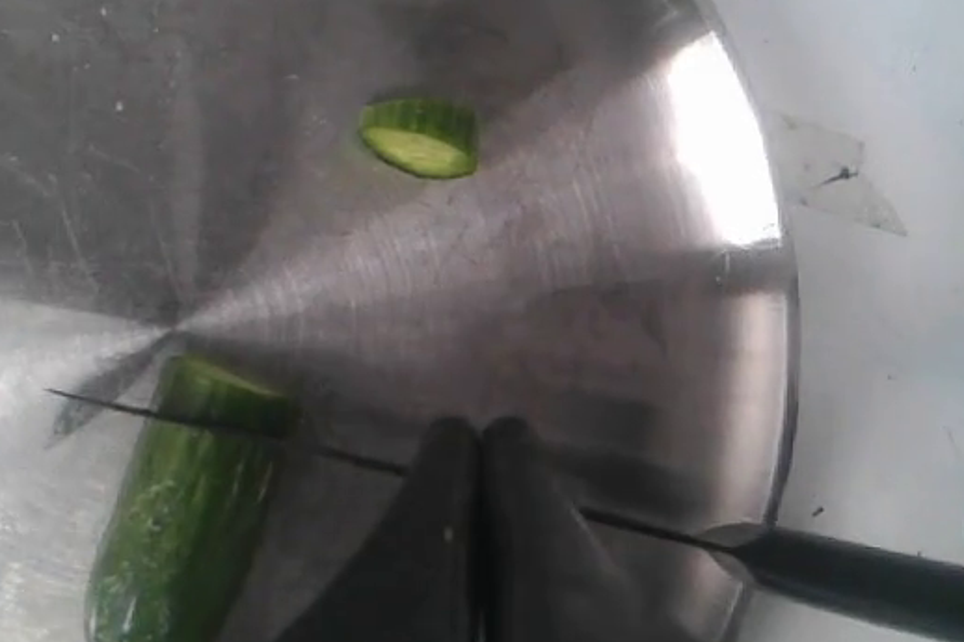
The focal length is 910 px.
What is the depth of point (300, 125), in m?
0.184
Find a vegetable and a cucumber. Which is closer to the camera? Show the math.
Vegetable: pixel (427, 138), depth ≈ 17.5 cm
Cucumber: pixel (179, 542), depth ≈ 14.7 cm
Comparison: 14.7 < 17.5
Closer: cucumber
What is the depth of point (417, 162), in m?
0.185
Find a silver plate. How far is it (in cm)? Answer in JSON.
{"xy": [138, 32], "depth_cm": 17.7}
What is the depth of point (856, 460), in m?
0.216
